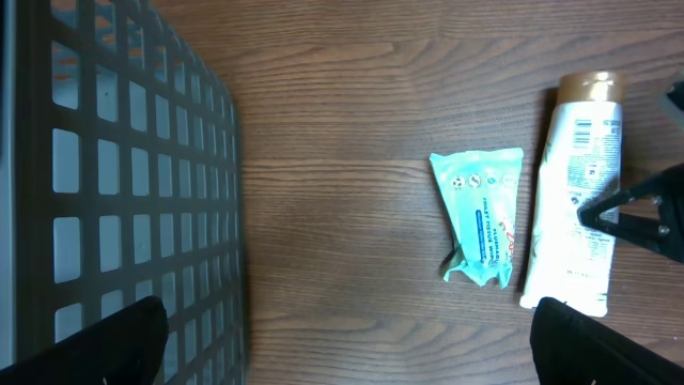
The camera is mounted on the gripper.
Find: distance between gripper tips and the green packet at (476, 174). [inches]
10.5
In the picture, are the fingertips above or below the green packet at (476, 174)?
below
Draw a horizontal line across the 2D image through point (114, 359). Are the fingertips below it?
no
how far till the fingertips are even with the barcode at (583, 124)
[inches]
8.6
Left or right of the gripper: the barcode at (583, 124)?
right
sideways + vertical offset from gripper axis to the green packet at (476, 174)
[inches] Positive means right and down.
(4.9, 2.2)
